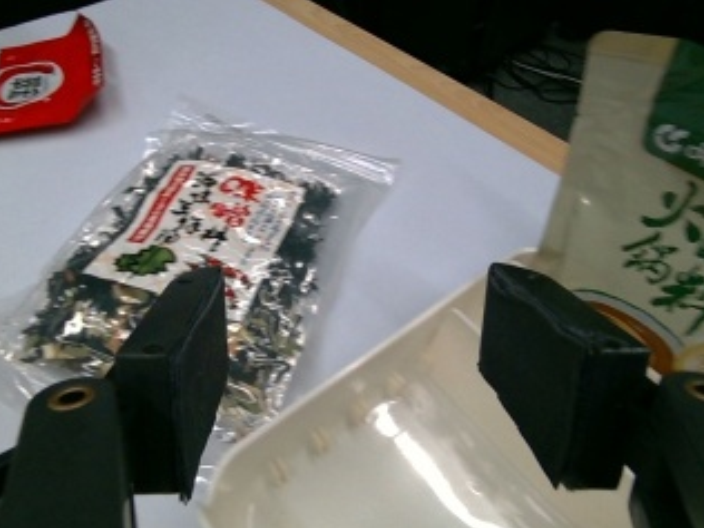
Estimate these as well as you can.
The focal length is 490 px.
the surface at column 90, row 217 or the green pouch located at column 678, row 210 farther away	The surface at column 90, row 217
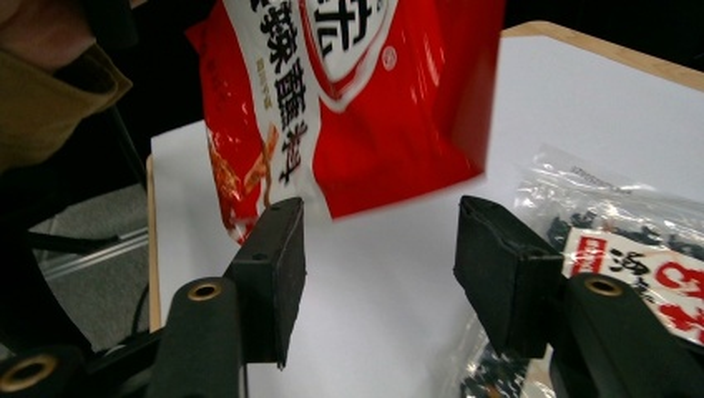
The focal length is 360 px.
the surface at column 678, row 30 or the surface at column 268, row 239 farther away	The surface at column 678, row 30
